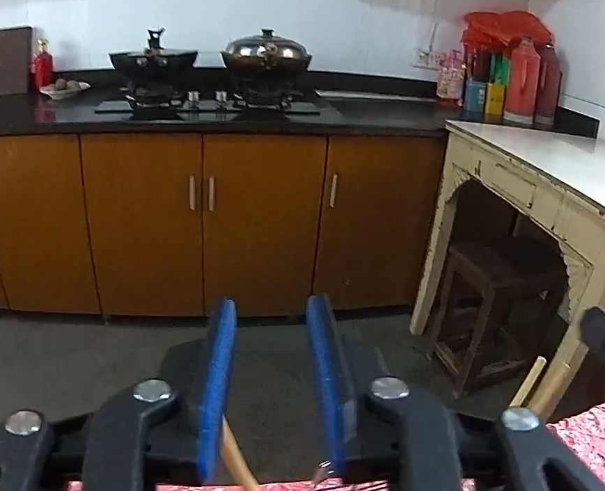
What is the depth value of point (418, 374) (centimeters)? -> 138.8 centimeters.
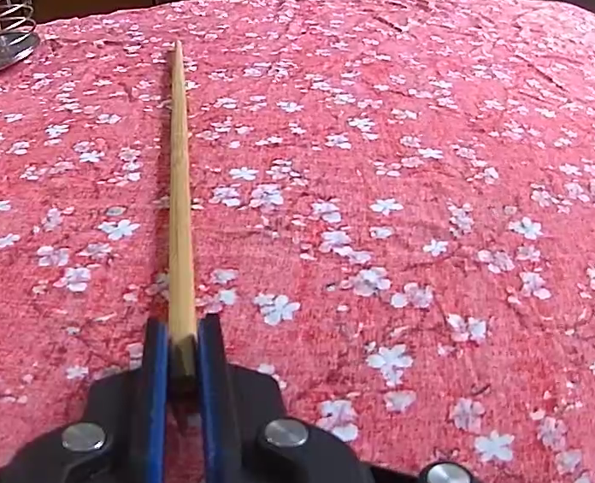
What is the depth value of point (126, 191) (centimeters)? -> 18.7 centimeters.
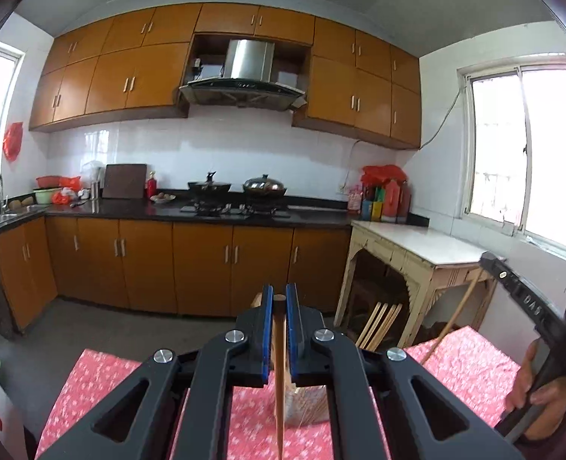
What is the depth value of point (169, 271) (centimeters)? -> 135.7 centimeters.
